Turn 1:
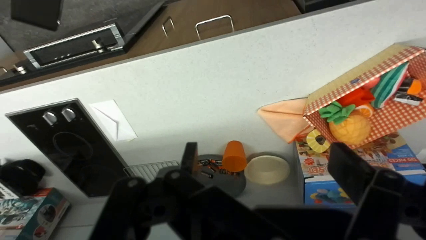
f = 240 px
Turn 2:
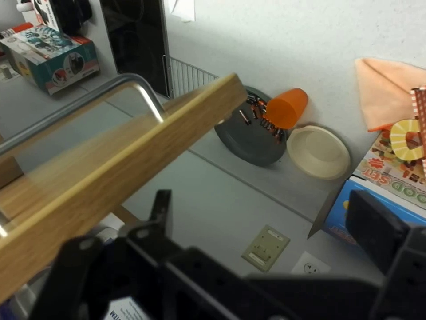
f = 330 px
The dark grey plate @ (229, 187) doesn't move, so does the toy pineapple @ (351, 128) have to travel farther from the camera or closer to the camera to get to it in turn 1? Farther
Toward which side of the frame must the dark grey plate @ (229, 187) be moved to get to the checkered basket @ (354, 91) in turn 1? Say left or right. Right
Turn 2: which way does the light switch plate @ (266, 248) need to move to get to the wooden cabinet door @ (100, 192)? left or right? Left
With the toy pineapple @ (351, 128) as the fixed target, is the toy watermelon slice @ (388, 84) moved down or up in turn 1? Down
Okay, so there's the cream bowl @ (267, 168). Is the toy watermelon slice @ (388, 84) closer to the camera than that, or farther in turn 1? Closer
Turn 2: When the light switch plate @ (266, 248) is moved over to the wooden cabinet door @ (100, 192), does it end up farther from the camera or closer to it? Closer
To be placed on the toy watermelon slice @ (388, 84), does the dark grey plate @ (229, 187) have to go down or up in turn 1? Up
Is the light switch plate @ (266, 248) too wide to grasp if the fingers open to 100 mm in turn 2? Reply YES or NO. NO
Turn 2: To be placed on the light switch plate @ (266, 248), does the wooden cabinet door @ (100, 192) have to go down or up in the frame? Down
